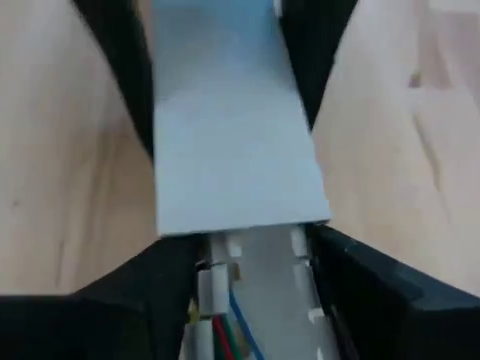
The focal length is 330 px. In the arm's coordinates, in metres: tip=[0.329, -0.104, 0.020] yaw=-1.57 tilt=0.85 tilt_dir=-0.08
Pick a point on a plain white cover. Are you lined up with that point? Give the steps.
Plain white cover: pixel (238, 173)
Spot straight below the gripper: (249, 240)
Error right in the picture ≈ -0.008 m
Error up in the picture ≈ 0.006 m
Picture right, in the arm's axes = (cos(yaw), sin(yaw)) = (cos(-1.57), sin(-1.57)) = (0.001, -1.000)
Picture up, in the arm's axes = (-sin(yaw), cos(yaw)) = (1.000, 0.001)
Move = error right × picture right + error up × picture up = -0.008 × (0.001, -1.000) + 0.006 × (1.000, 0.001) = (0.006, 0.008) m
Target = tip + move = (0.329, -0.104) + (0.006, 0.008) = (0.335, -0.096) m
Length of the move = √(0.006² + 0.008²) = 0.010 m
Lined up (within 0.02 m)? 0.010 < 0.02, so yes
